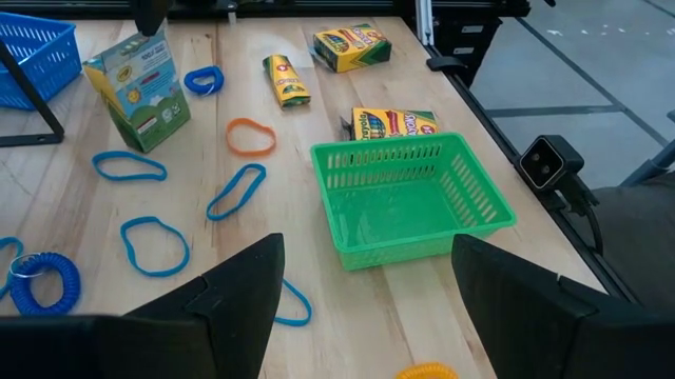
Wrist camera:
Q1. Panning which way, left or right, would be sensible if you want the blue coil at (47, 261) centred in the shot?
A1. left

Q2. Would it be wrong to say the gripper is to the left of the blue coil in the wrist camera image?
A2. yes

